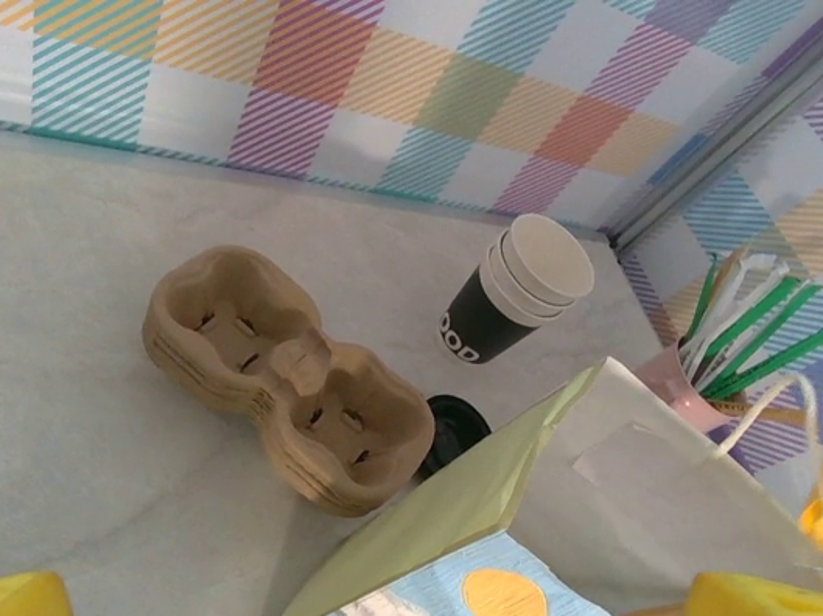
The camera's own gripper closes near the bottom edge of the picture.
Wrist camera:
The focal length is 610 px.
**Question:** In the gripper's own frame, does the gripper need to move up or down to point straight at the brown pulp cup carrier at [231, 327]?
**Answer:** In gripper coordinates, the vertical direction toward the brown pulp cup carrier at [231, 327] is down.

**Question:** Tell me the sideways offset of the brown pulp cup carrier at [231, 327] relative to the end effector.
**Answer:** Roughly 106 millimeters to the left for the brown pulp cup carrier.

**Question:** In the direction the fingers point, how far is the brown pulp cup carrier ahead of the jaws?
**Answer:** 362 millimeters in the pointing direction.

